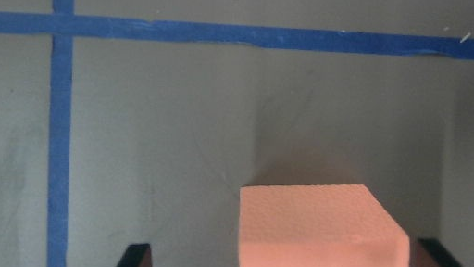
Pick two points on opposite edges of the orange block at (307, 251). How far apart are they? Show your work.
Physical size ≈ 5.8 cm
Edge pixels: (239, 251), (408, 251)
Apparent size = 408 − 239 = 169 px
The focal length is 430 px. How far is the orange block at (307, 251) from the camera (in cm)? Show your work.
Distance from the camera = focal length × physical size / apparent size = 430 × 5.8 / 169 = 14.8 cm
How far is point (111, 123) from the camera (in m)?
0.203
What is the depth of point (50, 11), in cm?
19.7
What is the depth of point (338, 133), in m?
0.204
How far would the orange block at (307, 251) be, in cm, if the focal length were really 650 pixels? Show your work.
Distance from the camera = focal length × physical size / apparent size = 650 × 5.8 / 169 = 22.3 cm
